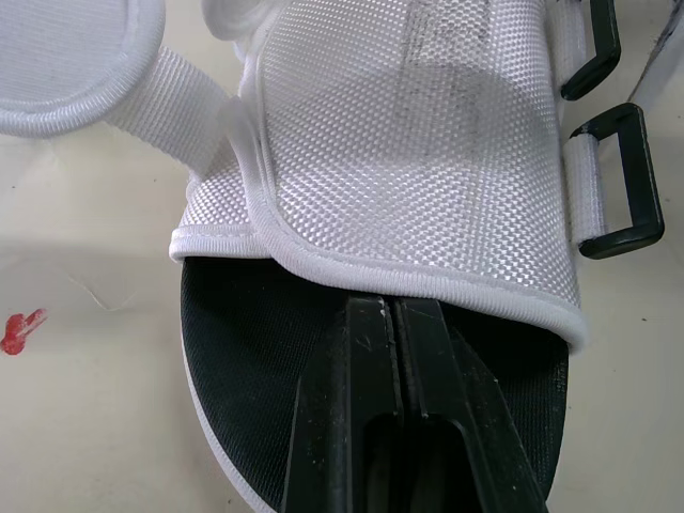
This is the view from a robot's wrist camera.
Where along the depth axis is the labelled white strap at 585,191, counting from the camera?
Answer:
The depth is 108 mm.
